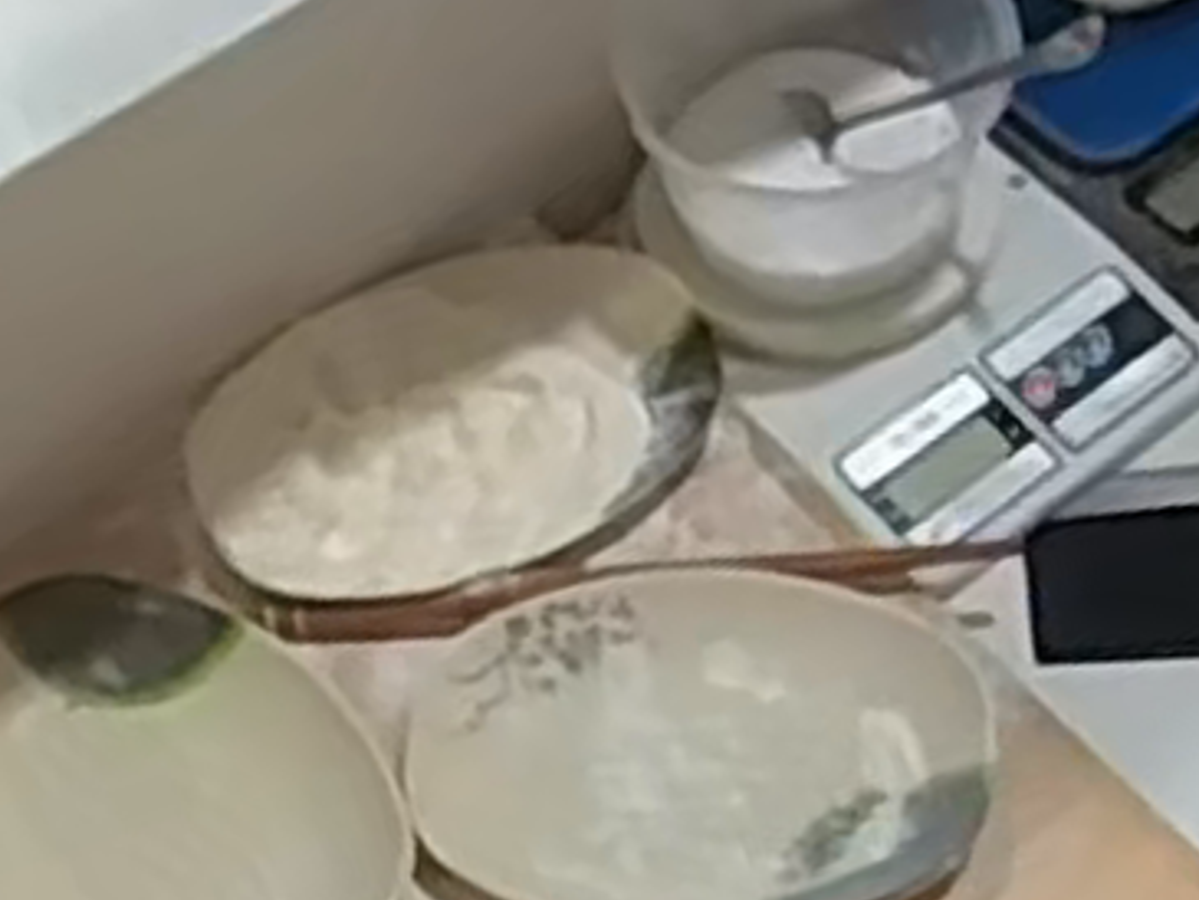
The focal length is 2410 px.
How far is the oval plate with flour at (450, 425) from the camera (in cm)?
90.2
